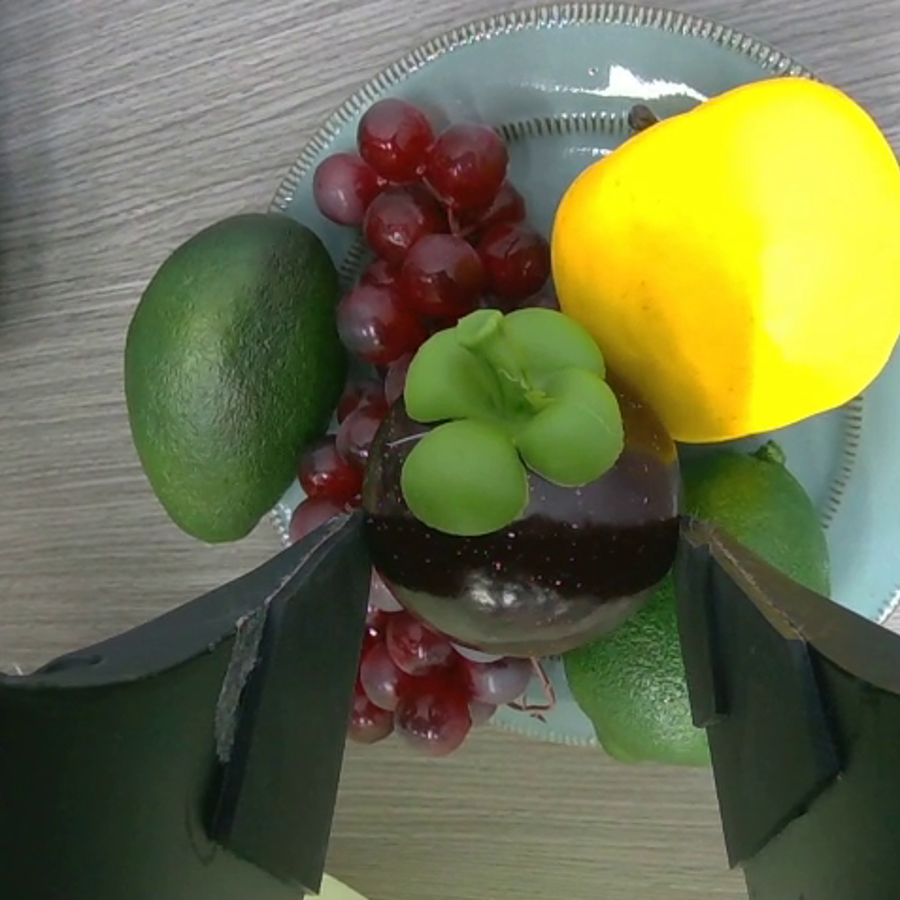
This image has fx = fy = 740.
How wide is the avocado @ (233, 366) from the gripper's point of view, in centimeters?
5.7 cm
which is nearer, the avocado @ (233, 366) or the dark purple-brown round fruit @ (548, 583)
The dark purple-brown round fruit
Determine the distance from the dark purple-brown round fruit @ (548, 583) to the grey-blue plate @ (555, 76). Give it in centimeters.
14.3 cm
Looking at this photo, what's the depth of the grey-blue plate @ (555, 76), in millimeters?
199 mm
